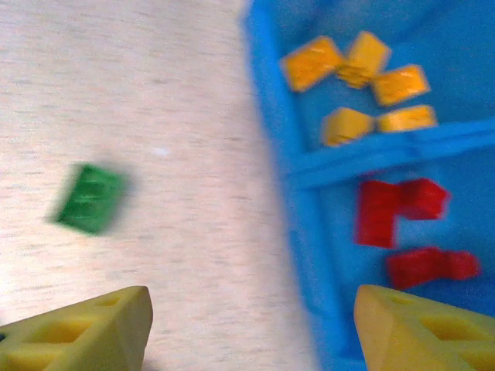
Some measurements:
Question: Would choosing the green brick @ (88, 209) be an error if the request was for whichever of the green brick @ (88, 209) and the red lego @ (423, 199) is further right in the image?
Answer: Yes

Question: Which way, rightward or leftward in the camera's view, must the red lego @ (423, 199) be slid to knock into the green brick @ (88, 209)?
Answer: Leftward

